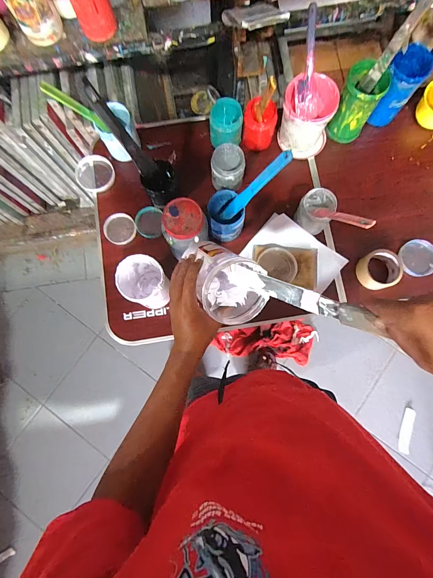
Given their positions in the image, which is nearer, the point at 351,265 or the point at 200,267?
the point at 200,267

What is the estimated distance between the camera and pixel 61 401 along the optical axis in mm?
1357

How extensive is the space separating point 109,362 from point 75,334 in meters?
0.209

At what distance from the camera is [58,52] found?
0.768m

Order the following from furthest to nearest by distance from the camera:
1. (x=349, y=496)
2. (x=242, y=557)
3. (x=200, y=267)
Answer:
(x=200, y=267), (x=349, y=496), (x=242, y=557)

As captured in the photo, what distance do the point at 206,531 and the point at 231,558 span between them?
29 millimetres

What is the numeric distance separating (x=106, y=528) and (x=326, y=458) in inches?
8.97

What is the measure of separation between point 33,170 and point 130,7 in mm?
657

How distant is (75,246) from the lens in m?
1.432

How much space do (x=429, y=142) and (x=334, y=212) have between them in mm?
414

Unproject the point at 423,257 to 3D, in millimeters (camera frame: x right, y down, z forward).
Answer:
(526, -80, 721)

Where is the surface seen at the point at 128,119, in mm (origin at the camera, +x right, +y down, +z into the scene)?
(-214, -411, 705)

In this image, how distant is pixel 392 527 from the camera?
0.655ft

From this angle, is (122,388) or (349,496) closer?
(349,496)

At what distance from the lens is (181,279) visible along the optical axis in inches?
16.54

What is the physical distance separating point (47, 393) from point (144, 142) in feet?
3.929

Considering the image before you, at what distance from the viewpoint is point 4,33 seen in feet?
2.386

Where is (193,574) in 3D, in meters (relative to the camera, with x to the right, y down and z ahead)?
(-0.015, 0.186, 0.184)

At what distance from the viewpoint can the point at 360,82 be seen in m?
0.712

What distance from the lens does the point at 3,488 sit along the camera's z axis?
127.2 centimetres

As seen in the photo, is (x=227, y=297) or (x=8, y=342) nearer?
(x=227, y=297)

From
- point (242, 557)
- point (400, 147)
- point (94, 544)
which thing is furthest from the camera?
point (400, 147)

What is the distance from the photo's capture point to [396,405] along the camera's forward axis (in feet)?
4.277
